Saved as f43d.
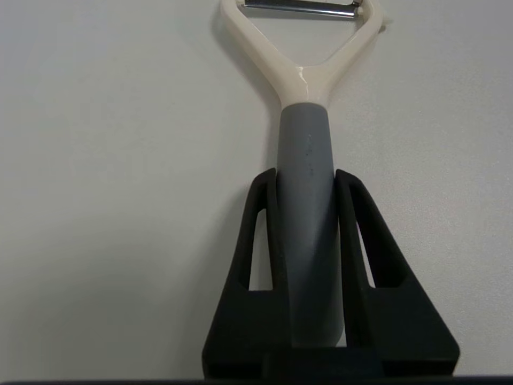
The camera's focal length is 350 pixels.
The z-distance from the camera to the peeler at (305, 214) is 4.3 in.
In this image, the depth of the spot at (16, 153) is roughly 5.6 in.
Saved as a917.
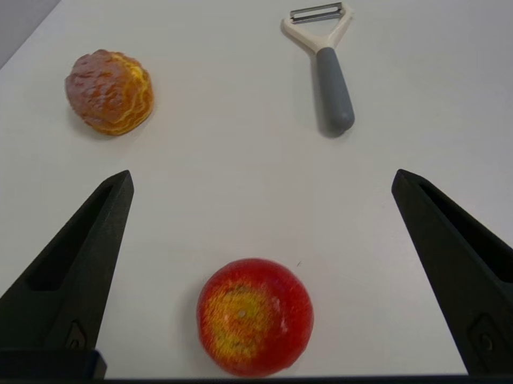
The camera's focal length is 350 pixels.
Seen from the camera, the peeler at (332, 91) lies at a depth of 12.2 in.
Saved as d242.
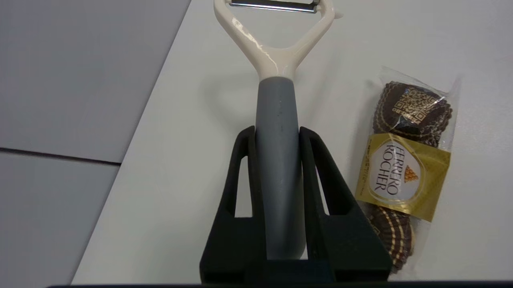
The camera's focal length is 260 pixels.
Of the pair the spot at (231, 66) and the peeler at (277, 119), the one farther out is the spot at (231, 66).
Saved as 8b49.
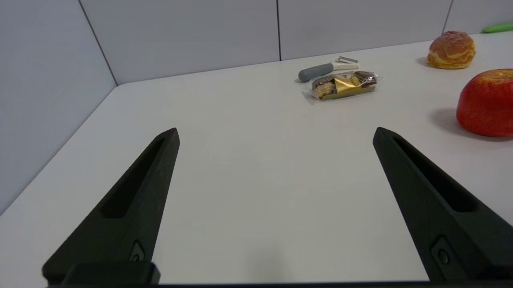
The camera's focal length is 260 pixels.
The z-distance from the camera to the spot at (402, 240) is 8.7 in.
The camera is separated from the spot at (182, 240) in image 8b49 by 9.7 in.
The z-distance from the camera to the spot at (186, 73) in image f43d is 5.8 in.
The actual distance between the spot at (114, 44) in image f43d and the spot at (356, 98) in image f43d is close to 4.1 in.
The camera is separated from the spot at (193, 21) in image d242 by 9.8 in.
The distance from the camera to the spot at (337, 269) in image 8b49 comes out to 8.2 in.
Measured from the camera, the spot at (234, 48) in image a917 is 14.1 in away.
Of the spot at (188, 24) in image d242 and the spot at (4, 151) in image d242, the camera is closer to the spot at (4, 151) in image d242.
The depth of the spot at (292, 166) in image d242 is 4.5 in.
